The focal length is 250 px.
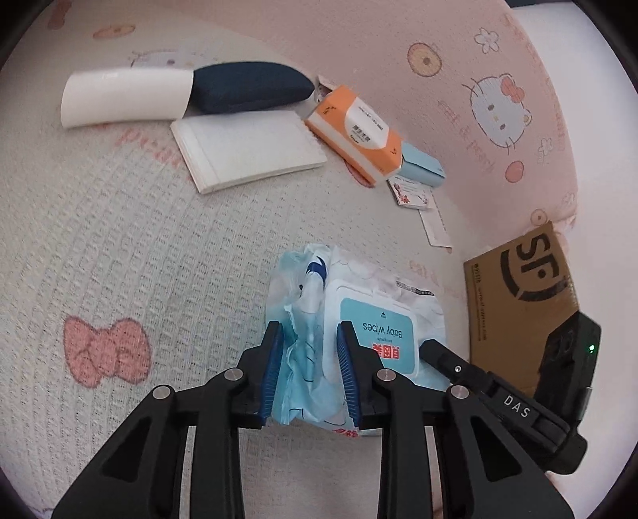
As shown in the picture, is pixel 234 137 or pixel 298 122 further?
pixel 298 122

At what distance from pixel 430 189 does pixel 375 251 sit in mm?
249

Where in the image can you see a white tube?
(123, 100)

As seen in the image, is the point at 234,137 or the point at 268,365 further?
the point at 234,137

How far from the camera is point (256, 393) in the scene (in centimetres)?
7.2

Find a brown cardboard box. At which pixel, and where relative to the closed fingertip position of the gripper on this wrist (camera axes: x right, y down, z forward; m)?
[518, 303], offset (0.306, 0.020, 0.139)

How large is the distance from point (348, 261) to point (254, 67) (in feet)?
0.680

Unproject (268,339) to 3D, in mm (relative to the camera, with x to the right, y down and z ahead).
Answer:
(-20, 31, 100)

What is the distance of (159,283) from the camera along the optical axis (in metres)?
0.114

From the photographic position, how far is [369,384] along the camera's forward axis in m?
0.077

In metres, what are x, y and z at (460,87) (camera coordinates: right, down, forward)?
(0.265, -0.324, 0.295)

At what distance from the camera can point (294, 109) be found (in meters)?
0.237

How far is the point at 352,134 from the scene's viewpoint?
0.222 meters

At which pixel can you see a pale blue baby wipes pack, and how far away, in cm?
(379, 319), 15.2 cm

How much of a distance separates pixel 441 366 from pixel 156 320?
0.192 metres

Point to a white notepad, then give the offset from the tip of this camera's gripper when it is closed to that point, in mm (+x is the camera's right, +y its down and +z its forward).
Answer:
[247, 151], offset (-51, -123, 40)

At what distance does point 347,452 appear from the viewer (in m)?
0.145

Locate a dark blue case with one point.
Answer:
[247, 86]

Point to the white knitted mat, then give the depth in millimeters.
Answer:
(119,248), 105 millimeters

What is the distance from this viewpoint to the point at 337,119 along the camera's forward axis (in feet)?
0.698

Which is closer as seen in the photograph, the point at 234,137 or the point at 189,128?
the point at 189,128

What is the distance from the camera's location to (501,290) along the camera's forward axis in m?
0.304

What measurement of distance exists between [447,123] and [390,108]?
0.119 meters
